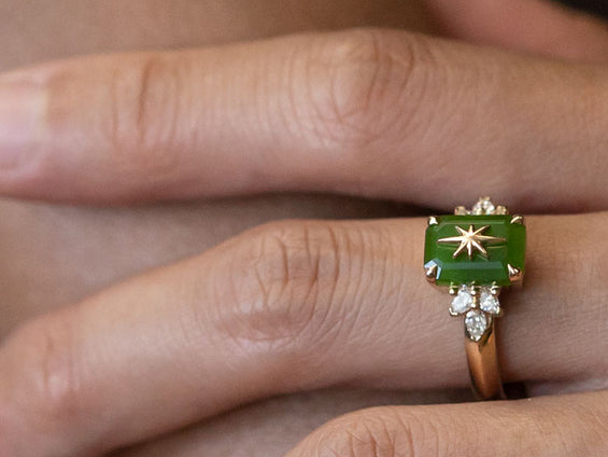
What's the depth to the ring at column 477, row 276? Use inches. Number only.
7.7
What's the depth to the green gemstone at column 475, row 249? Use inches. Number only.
7.7
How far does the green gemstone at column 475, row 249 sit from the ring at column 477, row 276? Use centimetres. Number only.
0.3
